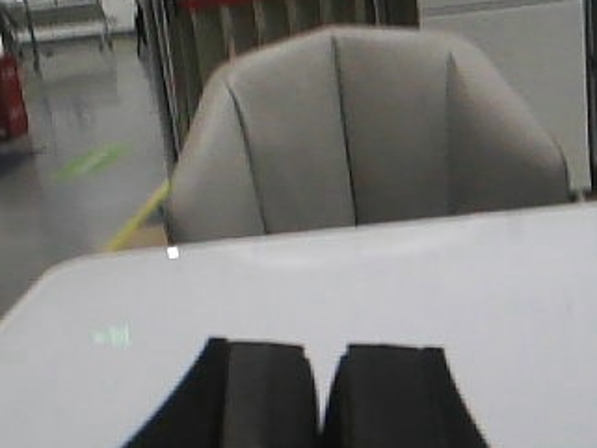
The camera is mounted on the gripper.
nearer of the spot at pixel <255, 261> and the spot at pixel <270, 77> - The spot at pixel <255, 261>
depth at the spot at pixel <328, 220> - 46.1 inches
more remote of the spot at pixel <369, 322> and the spot at pixel <229, 80> - The spot at pixel <229, 80>
point-to-point distance the spot at pixel <402, 79>–the spot at pixel <255, 261> - 15.8 inches
the spot at pixel <162, 341> z distance from camera - 28.4 inches
the spot at pixel <402, 79> depth (from camera) - 45.6 inches
spatial distance the spot at pixel <328, 220> to the spot at pixel <162, 341> - 19.0 inches
